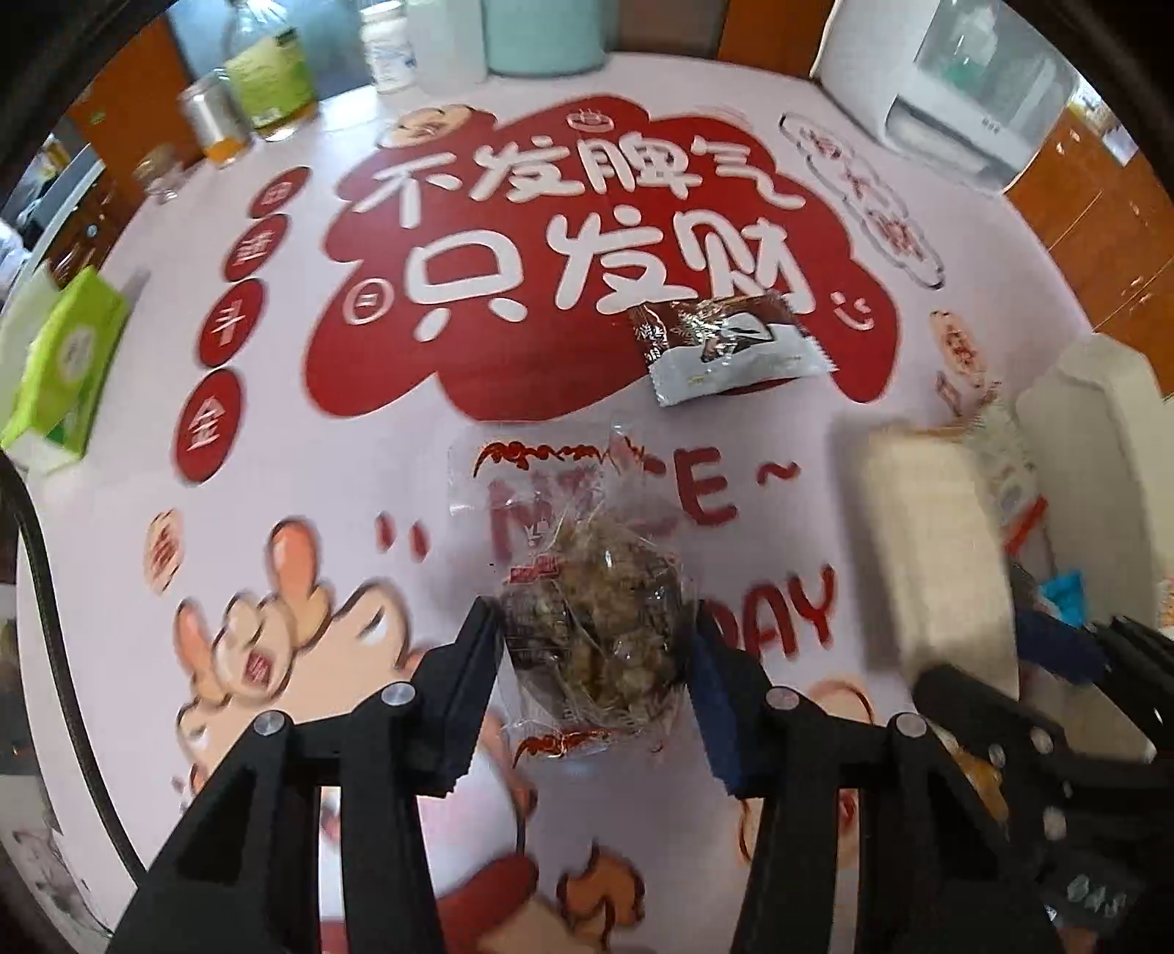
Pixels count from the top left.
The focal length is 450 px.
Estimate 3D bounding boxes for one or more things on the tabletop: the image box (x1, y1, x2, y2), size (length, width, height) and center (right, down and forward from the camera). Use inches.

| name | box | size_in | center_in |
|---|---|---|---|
| brown and white snack packet | [628, 290, 838, 407] | [3.1, 1.9, 0.7] | [2.4, -2.3, 7.0] |

